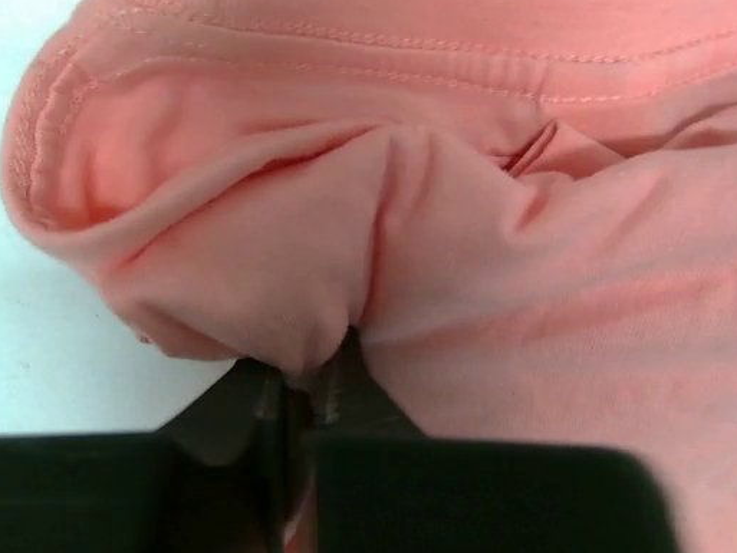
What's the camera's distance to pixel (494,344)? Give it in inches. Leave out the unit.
5.6

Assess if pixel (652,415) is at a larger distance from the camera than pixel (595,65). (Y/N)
Y.

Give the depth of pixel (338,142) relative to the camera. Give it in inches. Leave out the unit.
4.7

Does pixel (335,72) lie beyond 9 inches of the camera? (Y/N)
N.

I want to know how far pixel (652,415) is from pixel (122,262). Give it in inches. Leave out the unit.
5.7

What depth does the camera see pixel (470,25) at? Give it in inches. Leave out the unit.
4.6

